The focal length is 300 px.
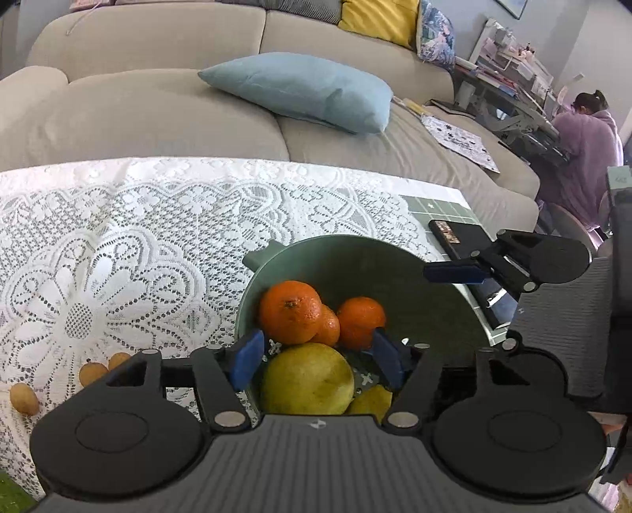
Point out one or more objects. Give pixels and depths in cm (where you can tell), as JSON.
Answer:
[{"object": "yellow-green pear", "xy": [306, 378], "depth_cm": 17.2}, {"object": "pale blue cushion", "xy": [304, 88], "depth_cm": 55.4}, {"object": "green bowl", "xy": [414, 272], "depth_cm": 25.2}, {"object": "beige sofa", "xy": [138, 103], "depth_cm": 48.0}, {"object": "lace tablecloth", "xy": [119, 245]}, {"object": "largest orange", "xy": [290, 311], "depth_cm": 18.5}]

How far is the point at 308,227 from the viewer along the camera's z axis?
365 mm

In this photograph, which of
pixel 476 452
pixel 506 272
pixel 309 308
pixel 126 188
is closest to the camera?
pixel 476 452

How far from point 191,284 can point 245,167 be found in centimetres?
22.7

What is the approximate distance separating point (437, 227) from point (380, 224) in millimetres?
106

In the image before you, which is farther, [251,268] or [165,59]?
[165,59]

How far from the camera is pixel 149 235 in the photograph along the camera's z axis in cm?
28.3

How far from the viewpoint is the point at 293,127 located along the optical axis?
0.607 meters

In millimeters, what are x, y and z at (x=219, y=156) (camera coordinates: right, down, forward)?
(-161, -176, 444)

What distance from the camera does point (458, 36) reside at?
1.119 m

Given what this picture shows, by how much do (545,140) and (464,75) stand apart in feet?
1.908

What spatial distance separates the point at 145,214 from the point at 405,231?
35.8 cm

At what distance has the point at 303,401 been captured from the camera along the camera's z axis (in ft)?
0.533

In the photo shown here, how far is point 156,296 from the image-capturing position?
9.44 inches

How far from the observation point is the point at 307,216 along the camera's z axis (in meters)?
0.380

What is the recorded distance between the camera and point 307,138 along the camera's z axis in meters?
0.580

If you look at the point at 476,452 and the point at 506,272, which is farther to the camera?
the point at 506,272

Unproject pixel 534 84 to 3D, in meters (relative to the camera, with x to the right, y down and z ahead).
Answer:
(1.296, -1.071, 1.141)
